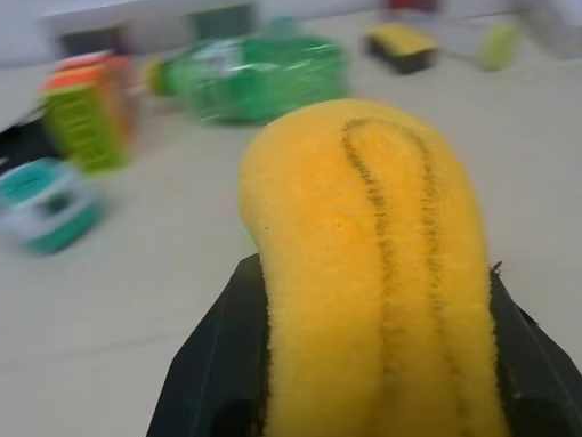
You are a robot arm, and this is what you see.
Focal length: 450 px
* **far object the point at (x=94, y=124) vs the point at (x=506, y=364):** point at (x=94, y=124)
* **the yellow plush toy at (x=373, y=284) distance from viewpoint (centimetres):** 6.2
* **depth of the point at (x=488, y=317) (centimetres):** 6.5
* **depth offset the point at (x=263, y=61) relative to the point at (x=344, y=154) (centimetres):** 26.0
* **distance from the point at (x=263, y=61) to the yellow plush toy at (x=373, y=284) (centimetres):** 30.0
